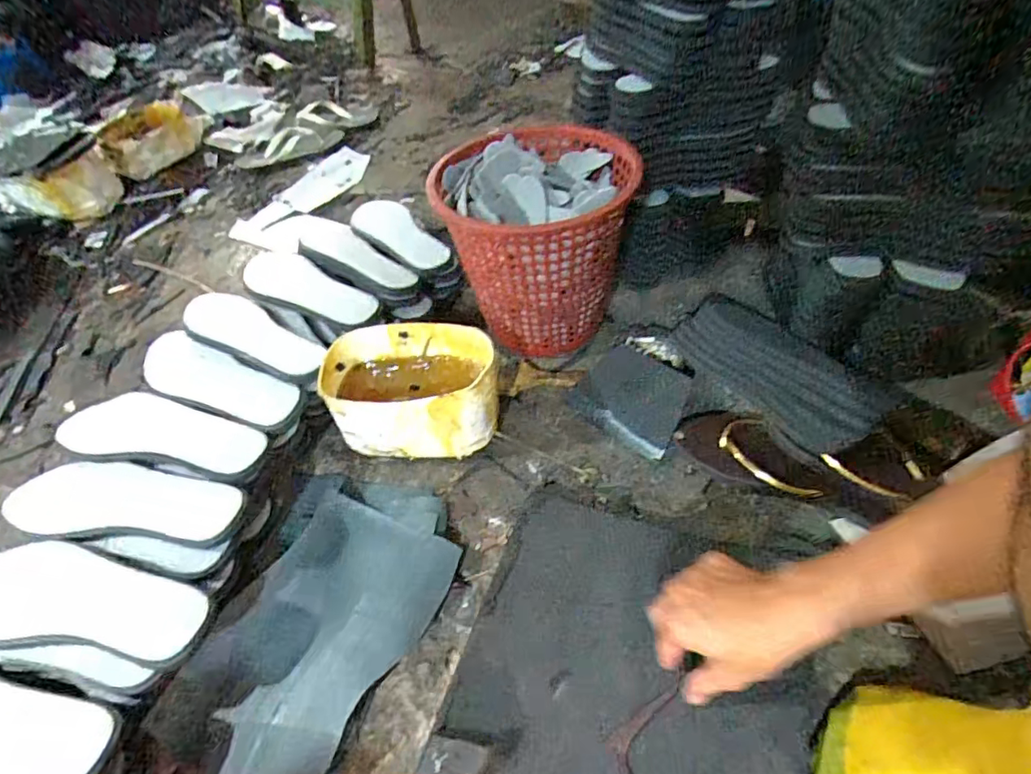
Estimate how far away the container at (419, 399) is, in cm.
68.3
